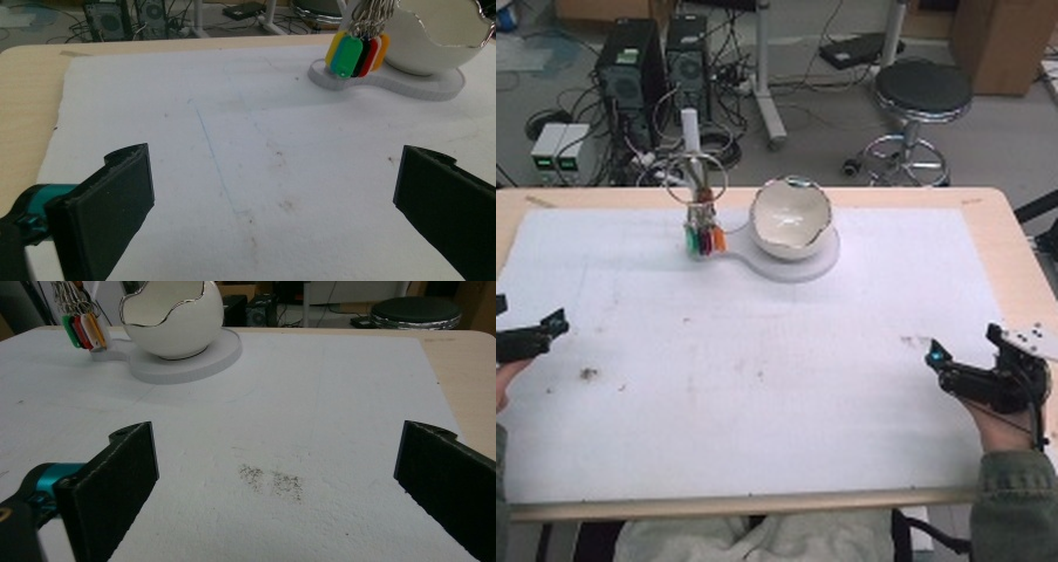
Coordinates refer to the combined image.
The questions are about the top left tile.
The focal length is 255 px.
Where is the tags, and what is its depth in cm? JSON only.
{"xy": [352, 54], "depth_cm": 28.8}
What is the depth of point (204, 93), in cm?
29.6
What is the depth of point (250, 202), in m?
0.20
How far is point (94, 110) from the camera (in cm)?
25.5
